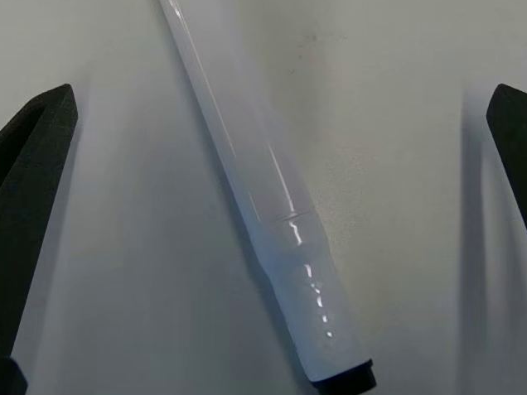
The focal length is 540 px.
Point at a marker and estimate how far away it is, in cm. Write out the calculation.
Position in the image: (272, 197)
Edges: (207, 127), (269, 102)
Span in the image = sqrt((269 - 207)**2 + (127 - 102)**2) = 67 px
Physical span ~ 1.6 cm
Depth = focal length * physical span / span in the image = 540 * 1.6 / 67 = 12.9 cm
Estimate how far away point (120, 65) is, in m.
0.15
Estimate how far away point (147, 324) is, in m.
0.12
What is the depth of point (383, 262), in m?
0.13
